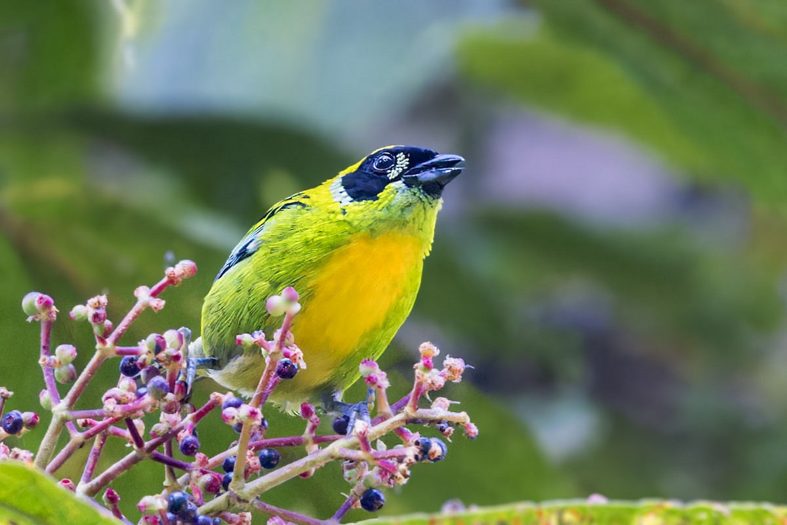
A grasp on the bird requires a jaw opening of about five centimetres.
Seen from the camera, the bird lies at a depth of forty-one centimetres.
